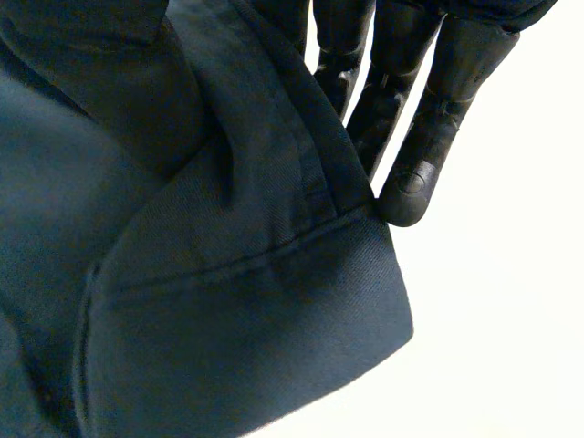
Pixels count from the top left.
Work out how far point (499,223) is from the camera's viewpoint.
Options: 60 centimetres | 118 centimetres

60 centimetres

Work out how far point (489,262) is from the camera's viewpoint.
Options: 60 centimetres | 312 centimetres | 104 centimetres | 180 centimetres

60 centimetres

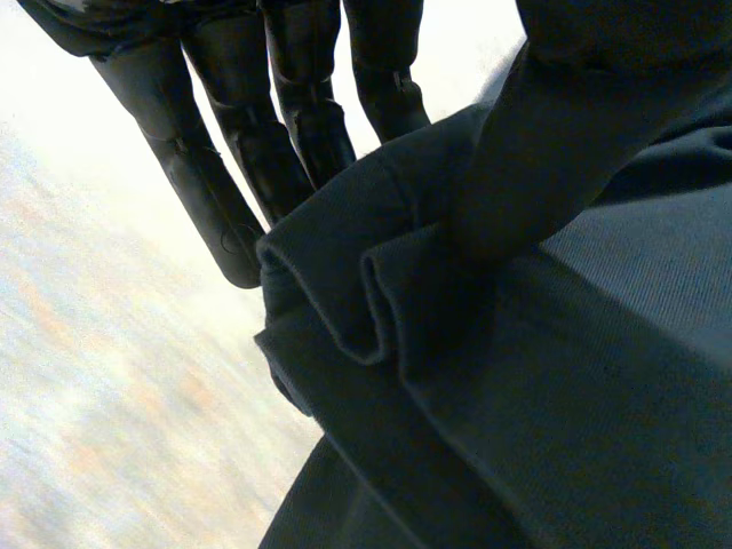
Work out how far point (95,296) is from the camera's viewpoint.
Options: 27 centimetres | 12 centimetres | 58 centimetres | 125 centimetres

58 centimetres

Work out how far point (140,336) is from the camera's viewpoint.
Options: 33 centimetres | 58 centimetres

58 centimetres

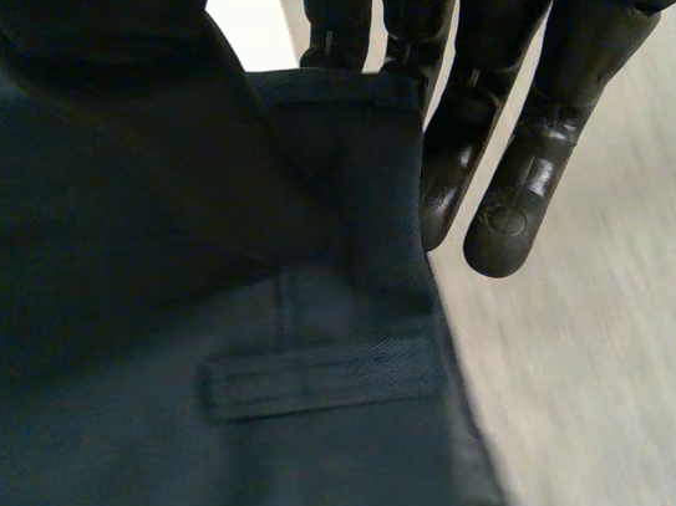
Work out how far point (649,158) is from the camera's viewpoint.
Options: 185 centimetres | 55 centimetres | 101 centimetres

55 centimetres

Work out how far point (631,331) is from the camera's viewpoint.
Options: 25 centimetres | 12 centimetres | 52 centimetres

52 centimetres

